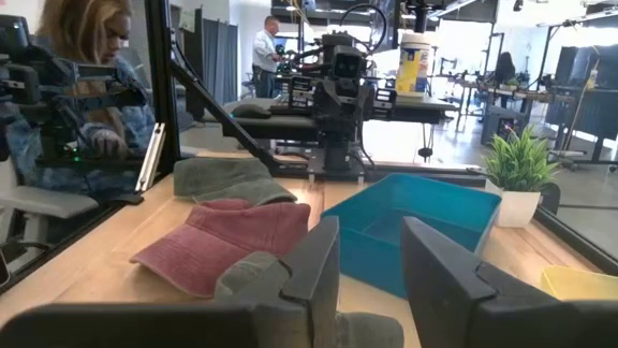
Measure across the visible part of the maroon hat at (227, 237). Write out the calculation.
Actual span: about 17.1 cm
Edge pixels: (161, 275), (290, 202)
Apparent span = sqrt((290 - 161)^2 + (275 - 202)^2) = 148 px
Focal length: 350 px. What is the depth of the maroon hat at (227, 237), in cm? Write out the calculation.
Depth = focal length * actual span / apparent span = 350 * 17.1 / 148 = 40.4 cm
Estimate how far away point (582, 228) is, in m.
2.745
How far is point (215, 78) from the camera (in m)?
4.397
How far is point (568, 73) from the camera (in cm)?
453.9
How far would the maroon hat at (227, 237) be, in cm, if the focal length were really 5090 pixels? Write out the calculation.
Depth = focal length * actual span / apparent span = 5090 * 17.1 / 148 = 588.1 cm
